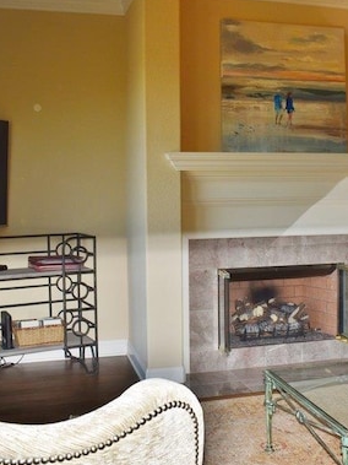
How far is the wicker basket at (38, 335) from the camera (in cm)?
419.1
